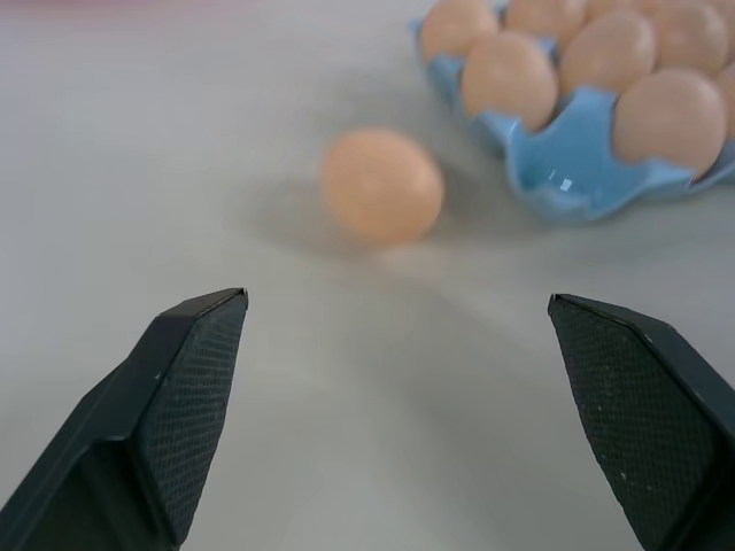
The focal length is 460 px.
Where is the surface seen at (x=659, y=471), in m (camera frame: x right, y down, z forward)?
(0.043, 0.028, 0.065)

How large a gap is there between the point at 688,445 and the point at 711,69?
19.8cm

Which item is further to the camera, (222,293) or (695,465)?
(222,293)

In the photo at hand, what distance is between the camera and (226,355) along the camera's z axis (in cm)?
8.7

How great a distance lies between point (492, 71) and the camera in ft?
0.60

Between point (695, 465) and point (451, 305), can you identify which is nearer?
point (695, 465)

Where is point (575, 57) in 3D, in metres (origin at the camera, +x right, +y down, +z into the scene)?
(0.090, -0.095, 0.194)

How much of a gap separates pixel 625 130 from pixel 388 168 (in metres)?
0.10

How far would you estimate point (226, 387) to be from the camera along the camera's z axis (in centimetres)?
8.7

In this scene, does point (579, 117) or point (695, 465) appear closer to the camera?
point (695, 465)

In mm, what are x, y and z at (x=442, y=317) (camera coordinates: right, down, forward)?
(24, 12, 143)

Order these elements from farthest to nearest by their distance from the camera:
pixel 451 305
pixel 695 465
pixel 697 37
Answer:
pixel 697 37 → pixel 451 305 → pixel 695 465

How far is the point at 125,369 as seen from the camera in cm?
6.4

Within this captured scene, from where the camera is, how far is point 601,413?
8.0 cm

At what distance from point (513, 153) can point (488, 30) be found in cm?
6.1

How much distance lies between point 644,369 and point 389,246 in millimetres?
104

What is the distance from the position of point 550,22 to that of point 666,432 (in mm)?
208

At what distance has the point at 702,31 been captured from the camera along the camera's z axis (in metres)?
0.19

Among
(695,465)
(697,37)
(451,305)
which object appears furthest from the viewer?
(697,37)

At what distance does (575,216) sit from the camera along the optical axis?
0.571 ft

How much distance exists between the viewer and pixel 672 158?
17.6cm

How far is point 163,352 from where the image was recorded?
0.07 metres
